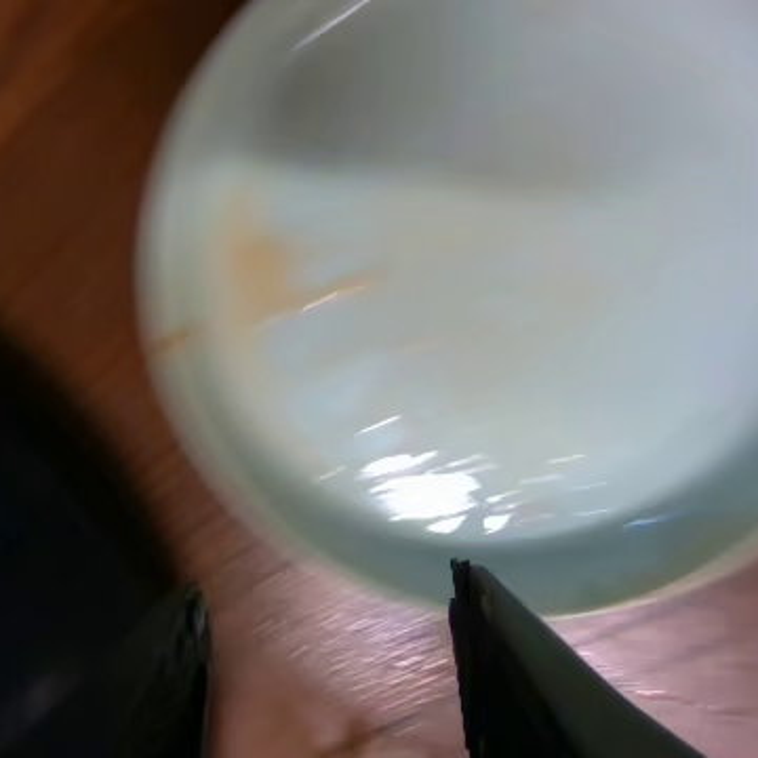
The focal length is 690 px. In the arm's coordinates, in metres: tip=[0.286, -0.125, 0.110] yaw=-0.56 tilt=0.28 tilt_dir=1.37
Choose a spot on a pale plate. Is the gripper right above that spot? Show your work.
Pale plate: pixel (531, 295)
Going straight down, the gripper lands at: (353, 426)
Error right in the image ≈ 0.051 m
Error up in the image ≈ 0.040 m
Image right, in the arm's axes = (cos(yaw), sin(yaw)) = (cos(-0.56), sin(-0.56)) = (0.847, -0.531)
Image up, in the arm's axes = (-sin(yaw), cos(yaw)) = (0.531, 0.847)
Move = error right × image right + error up × image up = 0.051 × (0.847, -0.531) + 0.040 × (0.531, 0.847) = (0.064, 0.007) m
Goal = tip + move = (0.286, -0.125) + (0.064, 0.007) = (0.350, -0.118) m
Length of the move = √(0.064² + 0.007²) = 0.064 m
Lined up (within 0.02 m)? 0.064 ≥ 0.02, so no
